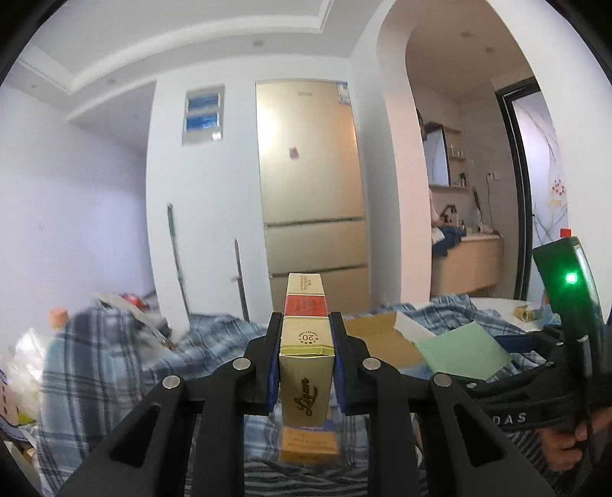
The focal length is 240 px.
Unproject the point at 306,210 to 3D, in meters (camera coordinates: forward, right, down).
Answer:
(1.124, 0.001, -0.232)

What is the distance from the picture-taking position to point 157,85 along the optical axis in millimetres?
1283

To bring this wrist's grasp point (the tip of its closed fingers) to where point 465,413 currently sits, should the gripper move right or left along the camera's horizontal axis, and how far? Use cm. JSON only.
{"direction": "right", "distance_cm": 5.1}

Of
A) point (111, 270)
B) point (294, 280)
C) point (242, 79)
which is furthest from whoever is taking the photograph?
point (111, 270)

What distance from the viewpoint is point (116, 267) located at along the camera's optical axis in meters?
2.393

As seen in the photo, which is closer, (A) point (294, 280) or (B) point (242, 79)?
(A) point (294, 280)

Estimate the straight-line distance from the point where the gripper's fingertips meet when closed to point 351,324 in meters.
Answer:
0.326

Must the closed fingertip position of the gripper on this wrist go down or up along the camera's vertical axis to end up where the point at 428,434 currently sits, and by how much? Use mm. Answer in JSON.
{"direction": "down", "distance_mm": 22}

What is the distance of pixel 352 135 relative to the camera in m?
1.106

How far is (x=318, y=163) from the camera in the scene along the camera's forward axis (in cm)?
110.1

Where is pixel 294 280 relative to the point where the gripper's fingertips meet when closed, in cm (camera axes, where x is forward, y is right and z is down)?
(2.2, -0.7, -2.0)

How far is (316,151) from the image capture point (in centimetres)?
109.0

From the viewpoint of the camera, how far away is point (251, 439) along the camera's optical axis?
0.194 metres

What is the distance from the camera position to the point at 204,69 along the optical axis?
4.380 ft

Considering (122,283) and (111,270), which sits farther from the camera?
(122,283)

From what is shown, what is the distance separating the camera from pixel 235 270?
5.290ft

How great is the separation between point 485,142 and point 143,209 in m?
4.525

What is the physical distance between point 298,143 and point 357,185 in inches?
14.49

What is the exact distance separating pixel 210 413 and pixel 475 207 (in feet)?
8.001

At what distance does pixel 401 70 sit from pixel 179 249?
2.048m

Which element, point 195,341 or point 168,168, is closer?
point 195,341

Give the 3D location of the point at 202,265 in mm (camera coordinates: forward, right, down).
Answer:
(1575, -742, 51)

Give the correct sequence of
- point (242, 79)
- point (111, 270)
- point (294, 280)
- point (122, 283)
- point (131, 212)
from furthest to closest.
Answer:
point (131, 212) → point (122, 283) → point (111, 270) → point (242, 79) → point (294, 280)

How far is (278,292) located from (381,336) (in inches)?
31.10

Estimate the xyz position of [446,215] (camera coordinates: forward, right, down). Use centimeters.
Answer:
(168.7, 117.1, -35.2)

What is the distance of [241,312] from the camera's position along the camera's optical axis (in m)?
1.659

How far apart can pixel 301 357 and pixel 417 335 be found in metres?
0.360
